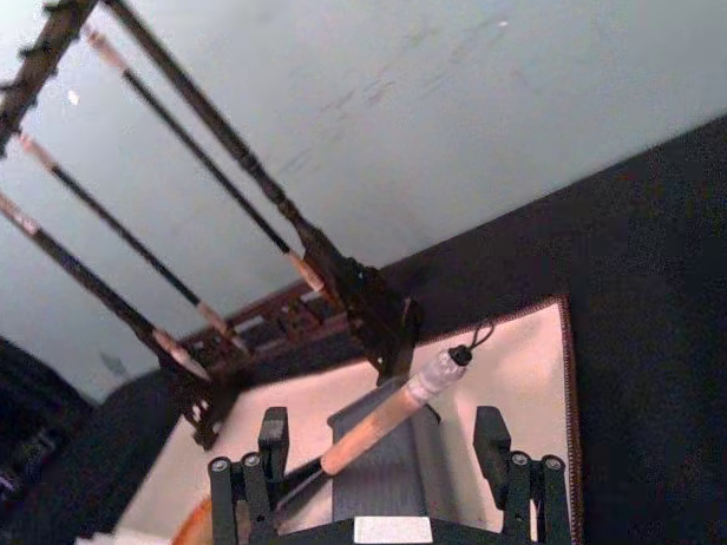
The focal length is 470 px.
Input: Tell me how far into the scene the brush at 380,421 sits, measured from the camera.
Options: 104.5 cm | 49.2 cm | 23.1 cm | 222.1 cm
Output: 23.1 cm
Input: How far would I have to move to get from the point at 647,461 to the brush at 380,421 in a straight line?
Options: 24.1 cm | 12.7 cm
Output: 12.7 cm
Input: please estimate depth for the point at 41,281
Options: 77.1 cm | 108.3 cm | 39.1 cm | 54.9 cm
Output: 77.1 cm
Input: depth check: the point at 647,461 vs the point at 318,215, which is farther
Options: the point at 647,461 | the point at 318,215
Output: the point at 318,215
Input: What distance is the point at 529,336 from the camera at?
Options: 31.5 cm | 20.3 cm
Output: 31.5 cm
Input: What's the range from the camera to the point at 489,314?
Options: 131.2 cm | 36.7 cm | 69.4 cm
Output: 36.7 cm
